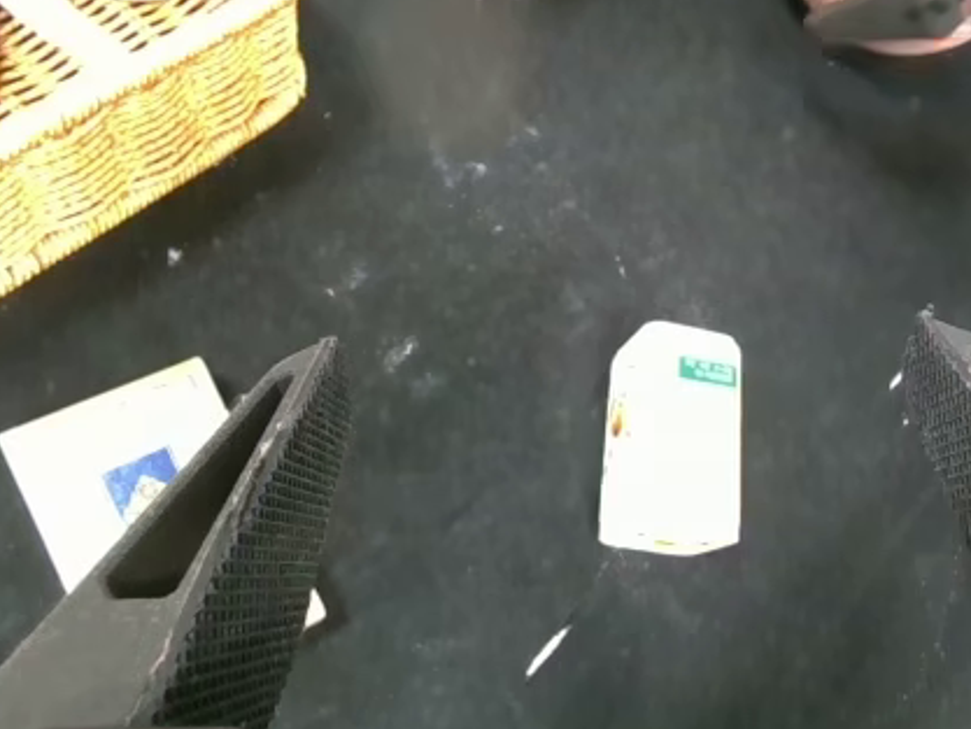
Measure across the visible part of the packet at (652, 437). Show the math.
Physical size: about 5.1 cm
Edge pixels: (605, 434), (740, 443)
Apparent size = sqrt((740 - 605)^2 + (443 - 434)^2) = 135 px
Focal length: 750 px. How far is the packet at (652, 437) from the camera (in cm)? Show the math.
Distance = focal length * physical size / apparent size = 750 * 5.1 / 135 = 28.3 cm
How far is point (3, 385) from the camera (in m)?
0.247
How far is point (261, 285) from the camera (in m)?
0.283
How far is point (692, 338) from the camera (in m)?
0.286
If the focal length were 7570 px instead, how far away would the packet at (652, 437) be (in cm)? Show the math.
Distance = focal length * physical size / apparent size = 7570 * 5.1 / 135 = 286.0 cm
